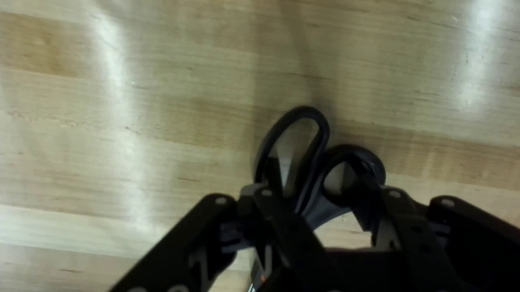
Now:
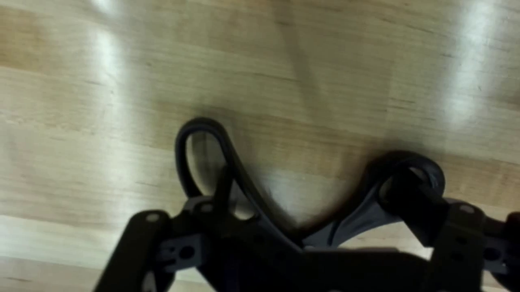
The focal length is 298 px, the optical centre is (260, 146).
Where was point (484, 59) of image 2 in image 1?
[505, 51]
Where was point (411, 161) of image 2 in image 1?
moved
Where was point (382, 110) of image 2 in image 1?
[408, 103]
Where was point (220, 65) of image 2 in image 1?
[255, 66]
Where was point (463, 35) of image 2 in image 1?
[484, 30]
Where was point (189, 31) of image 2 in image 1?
[227, 36]
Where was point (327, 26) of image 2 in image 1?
[355, 26]
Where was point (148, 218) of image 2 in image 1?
on the gripper
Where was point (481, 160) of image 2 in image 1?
[502, 147]
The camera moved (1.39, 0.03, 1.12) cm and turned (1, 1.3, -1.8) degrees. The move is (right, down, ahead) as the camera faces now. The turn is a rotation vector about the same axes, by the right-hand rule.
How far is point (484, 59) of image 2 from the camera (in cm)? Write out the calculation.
Match in image 1: (505, 51)
Lens distortion: small
With the camera's turn undone = (505, 51) rotated by (-1, -1.3, 1.8) degrees = (495, 66)
Parallax in x = 495 − 484 = 11 px
Pixels from centre = 495 − 260 = 235 px
Depth = (focal length × move right − pixels from centre × move ahead) / parallax = (298 × 1.39 − 235 × 1.12) / 11 = (414.22 − 263.2) / 11 = 151.02 / 11 = 13.7 cm
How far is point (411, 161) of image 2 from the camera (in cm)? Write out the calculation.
Match in image 1: it moved, so can't triangulate
Depth by eye ≈ 14.9 cm
